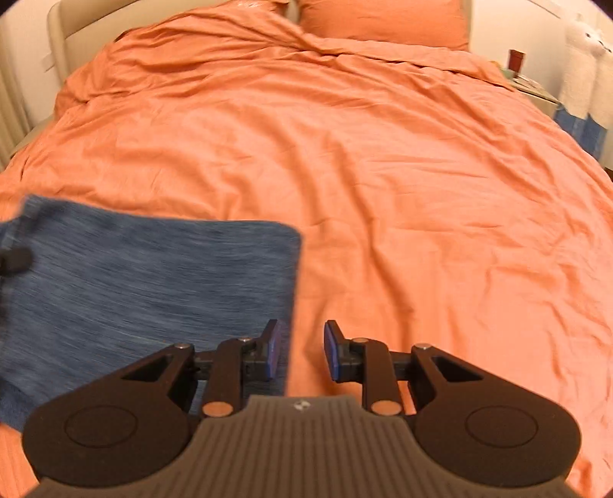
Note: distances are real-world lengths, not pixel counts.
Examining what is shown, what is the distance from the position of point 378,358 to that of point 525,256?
24.5 centimetres

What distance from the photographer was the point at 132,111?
476 millimetres

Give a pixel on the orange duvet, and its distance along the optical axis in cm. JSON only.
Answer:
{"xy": [383, 172], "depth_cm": 29.4}

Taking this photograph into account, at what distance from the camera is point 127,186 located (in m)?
0.315

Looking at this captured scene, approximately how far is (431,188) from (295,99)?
0.950 ft

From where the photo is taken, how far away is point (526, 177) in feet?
0.902

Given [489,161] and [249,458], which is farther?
[489,161]

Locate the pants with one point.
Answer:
(146, 291)

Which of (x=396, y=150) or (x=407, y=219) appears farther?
(x=396, y=150)

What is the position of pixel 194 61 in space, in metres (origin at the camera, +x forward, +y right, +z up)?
(0.597, -0.303, 0.533)

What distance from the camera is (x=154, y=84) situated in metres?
0.588

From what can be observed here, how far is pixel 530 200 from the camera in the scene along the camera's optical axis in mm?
264

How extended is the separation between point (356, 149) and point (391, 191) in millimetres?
82

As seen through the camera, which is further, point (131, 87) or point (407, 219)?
point (131, 87)

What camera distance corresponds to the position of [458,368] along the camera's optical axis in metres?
0.072

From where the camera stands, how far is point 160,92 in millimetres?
512

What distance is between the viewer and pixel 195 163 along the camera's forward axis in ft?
1.066

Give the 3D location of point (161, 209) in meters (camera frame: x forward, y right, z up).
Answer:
(0.282, -0.158, 0.052)

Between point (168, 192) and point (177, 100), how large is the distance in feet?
1.091
